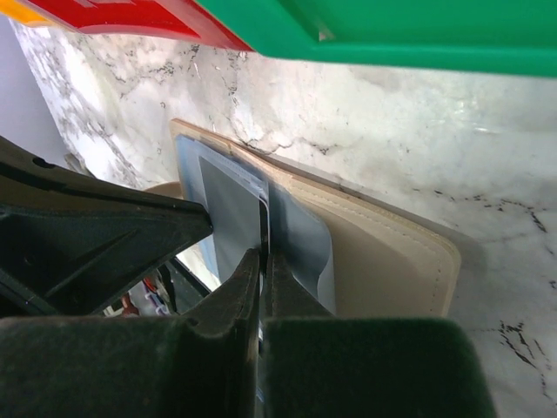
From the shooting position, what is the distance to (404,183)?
3.62 inches

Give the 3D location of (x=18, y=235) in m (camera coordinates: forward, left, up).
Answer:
(0.144, 0.111, -0.010)

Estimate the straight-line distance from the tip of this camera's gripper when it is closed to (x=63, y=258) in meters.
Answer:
0.095

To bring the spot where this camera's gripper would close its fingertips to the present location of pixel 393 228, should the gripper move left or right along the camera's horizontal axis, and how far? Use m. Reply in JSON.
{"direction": "right", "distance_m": 0.038}

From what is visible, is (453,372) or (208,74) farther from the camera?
(208,74)

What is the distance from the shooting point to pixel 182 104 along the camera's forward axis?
171 mm

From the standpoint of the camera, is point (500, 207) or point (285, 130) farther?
point (285, 130)

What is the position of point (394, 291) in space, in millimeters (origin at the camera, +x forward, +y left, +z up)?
(109, -36, -26)

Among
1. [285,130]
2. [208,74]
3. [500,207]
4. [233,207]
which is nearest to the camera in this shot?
[500,207]

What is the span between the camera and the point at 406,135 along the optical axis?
0.085 meters

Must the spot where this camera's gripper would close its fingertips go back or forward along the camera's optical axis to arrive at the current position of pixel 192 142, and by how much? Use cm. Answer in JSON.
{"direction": "forward", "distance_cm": 2.3}

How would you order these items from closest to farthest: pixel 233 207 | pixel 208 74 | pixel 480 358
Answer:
pixel 480 358, pixel 208 74, pixel 233 207

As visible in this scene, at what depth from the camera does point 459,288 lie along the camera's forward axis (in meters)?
0.093

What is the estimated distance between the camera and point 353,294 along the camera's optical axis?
12.5cm

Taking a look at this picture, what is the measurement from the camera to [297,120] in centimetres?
11.3

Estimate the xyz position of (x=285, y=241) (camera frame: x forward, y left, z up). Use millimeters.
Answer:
(141, -2, -13)

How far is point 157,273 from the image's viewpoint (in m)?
0.372

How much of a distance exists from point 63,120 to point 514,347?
547 millimetres

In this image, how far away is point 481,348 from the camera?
96 millimetres

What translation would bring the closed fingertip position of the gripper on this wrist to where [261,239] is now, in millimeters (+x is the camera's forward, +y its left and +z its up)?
(4, 3, 7)

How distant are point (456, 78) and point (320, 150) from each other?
1.85 inches

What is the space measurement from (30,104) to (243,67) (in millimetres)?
582

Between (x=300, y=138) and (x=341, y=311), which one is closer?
(x=300, y=138)

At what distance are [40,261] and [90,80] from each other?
0.614 ft

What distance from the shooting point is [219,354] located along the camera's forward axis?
0.046 m

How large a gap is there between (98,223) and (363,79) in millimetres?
130
